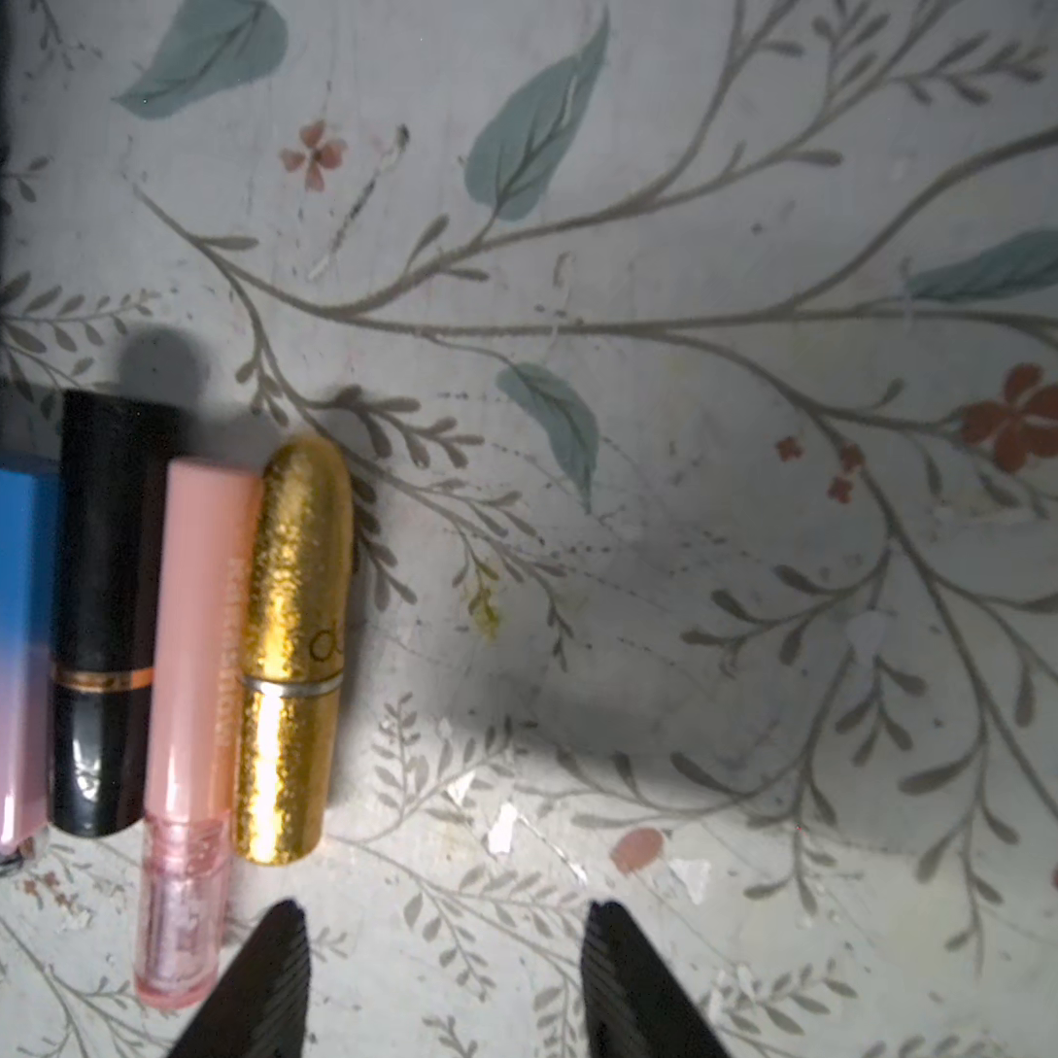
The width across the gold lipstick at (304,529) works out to 1.8 centimeters.
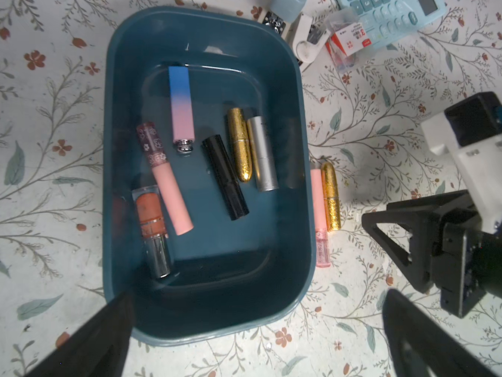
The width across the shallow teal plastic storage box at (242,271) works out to 16.3 centimeters.
